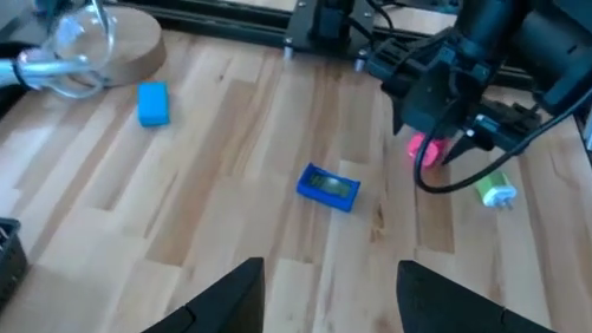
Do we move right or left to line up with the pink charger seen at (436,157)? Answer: Right.
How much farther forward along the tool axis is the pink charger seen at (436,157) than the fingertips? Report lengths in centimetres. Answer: ~34.6 centimetres.
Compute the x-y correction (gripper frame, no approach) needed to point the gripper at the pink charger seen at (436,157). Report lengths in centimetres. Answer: Right: 15.3 centimetres, then down: 3.3 centimetres.
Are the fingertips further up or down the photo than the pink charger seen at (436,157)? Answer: Down.
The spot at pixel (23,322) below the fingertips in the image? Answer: Yes.
